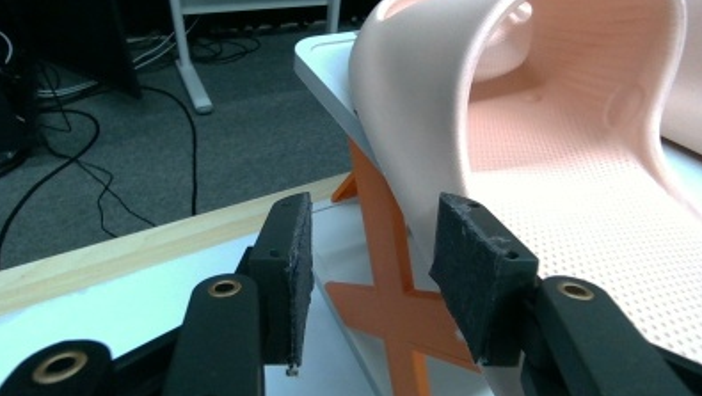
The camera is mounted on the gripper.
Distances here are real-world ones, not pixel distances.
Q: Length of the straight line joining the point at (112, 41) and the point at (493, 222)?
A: ~150.7 cm
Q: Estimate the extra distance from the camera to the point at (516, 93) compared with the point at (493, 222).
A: by 11.4 cm
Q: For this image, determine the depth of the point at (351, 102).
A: Around 19.5 cm.
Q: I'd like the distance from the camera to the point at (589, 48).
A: Its depth is about 17.5 cm.
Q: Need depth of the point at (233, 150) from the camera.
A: Roughly 142.6 cm.
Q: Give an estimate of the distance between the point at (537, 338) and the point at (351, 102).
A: About 14.9 cm apart.
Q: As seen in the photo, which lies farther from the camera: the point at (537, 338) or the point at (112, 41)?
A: The point at (112, 41), it's more distant.
